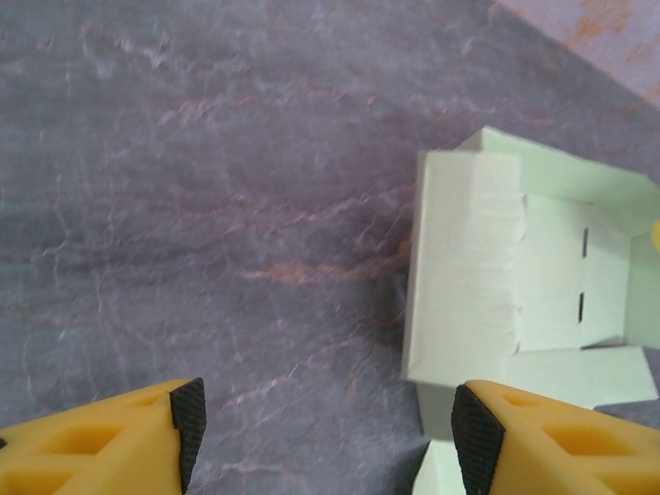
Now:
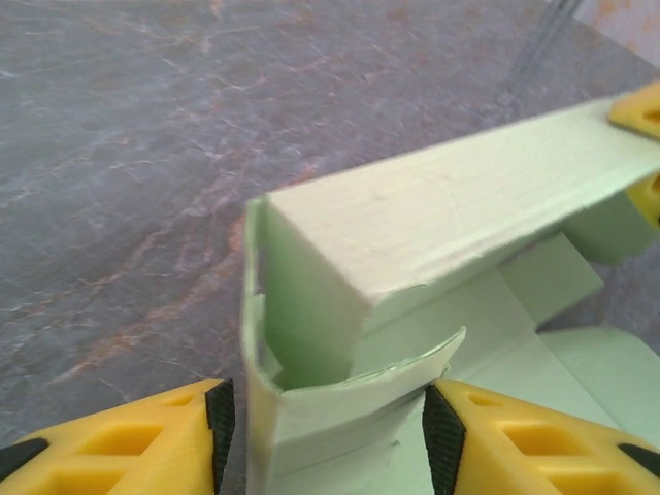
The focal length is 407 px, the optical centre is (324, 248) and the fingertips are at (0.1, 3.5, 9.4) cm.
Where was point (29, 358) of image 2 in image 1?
[233, 244]
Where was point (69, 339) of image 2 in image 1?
[263, 248]
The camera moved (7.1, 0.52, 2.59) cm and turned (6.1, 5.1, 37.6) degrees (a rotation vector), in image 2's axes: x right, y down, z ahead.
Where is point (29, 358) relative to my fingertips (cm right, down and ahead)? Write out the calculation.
Match in image 1: (233, 244)
Lens distortion: small
Corrected for the turn = (233, 244) rotated by (-6.1, -5.1, -37.6) degrees = (227, 355)
Parallax in x = 227 - 29 = 198 px
Pixels from centre = 227 - 324 = -97 px
Depth = (focal length * move right - pixels from centre * move ahead) / parallax = (407 * 7.1 - (-97) * 2.59) / 198 = (2889.7 - (-251.23)) / 198 = 3140.93 / 198 = 15.9 cm
Right of the camera: about -11.7 cm
Down from the camera: about 4.4 cm
Offset = (right, down, depth) - fingertips = (-11.7, 4.4, 15.9) - (0.1, 3.5, 9.4) = (-11.8, 0.9, 6.5) cm
Between the fingers? no
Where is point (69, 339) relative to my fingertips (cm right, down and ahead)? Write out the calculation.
Match in image 1: (263, 248)
Lens distortion: small
Corrected for the turn = (263, 248) rotated by (-6.1, -5.1, -37.6) degrees = (254, 339)
Parallax in x = 254 - 69 = 185 px
Pixels from centre = 254 - 324 = -70 px
Depth = (focal length * move right - pixels from centre * move ahead) / parallax = (407 * 7.1 - (-70) * 2.59) / 185 = (2889.7 - (-181.3)) / 185 = 3071 / 185 = 16.6 cm
Right of the camera = (x - centre x) * depth / focal length = (69 - 324) * 16.6 / 407 = -10.4 cm
Down from the camera = (y - centre y) * depth / focal length = (339 - 248) * 16.6 / 407 = 3.7 cm
Offset = (right, down, depth) - fingertips = (-10.4, 3.7, 16.6) - (0.1, 3.5, 9.4) = (-10.5, 0.2, 7.2) cm
Between the fingers? no
